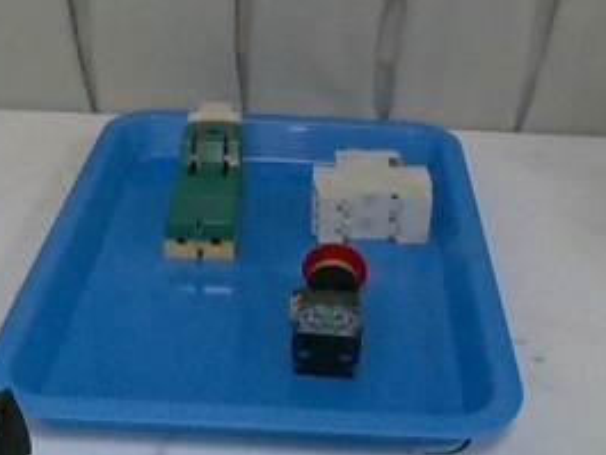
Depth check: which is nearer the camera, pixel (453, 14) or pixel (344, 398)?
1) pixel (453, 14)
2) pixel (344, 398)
2

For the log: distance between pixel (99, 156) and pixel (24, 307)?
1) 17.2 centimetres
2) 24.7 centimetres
1

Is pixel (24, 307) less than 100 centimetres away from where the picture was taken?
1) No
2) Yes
2

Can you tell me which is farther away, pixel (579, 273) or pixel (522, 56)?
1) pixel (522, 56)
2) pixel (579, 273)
1

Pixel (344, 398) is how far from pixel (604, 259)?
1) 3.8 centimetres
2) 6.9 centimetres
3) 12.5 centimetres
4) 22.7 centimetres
4

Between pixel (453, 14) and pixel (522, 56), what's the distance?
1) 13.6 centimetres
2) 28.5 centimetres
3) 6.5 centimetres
3

